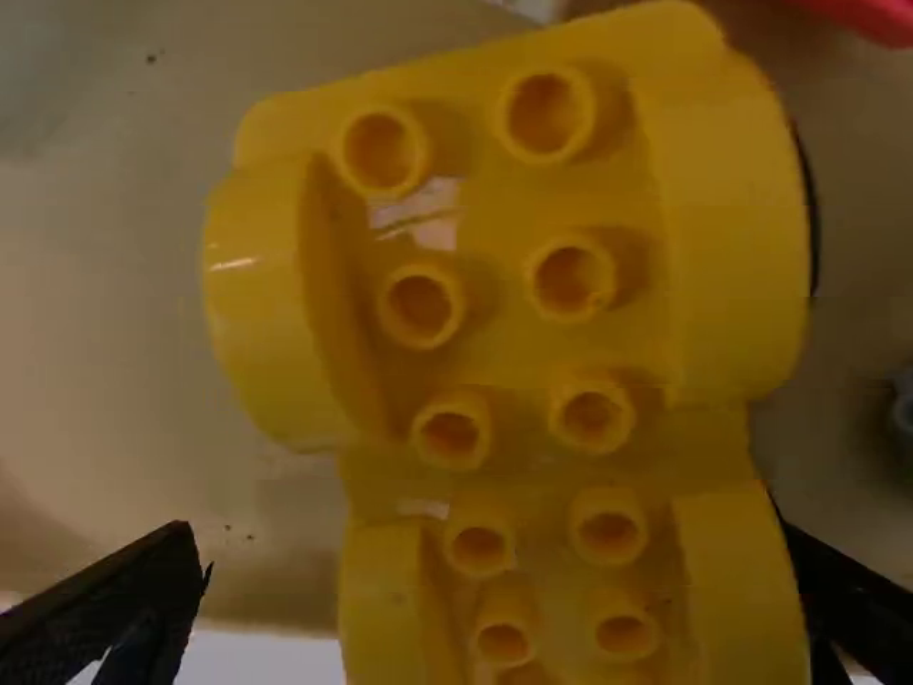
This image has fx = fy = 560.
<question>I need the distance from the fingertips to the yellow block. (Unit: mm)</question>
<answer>approximately 48 millimetres</answer>
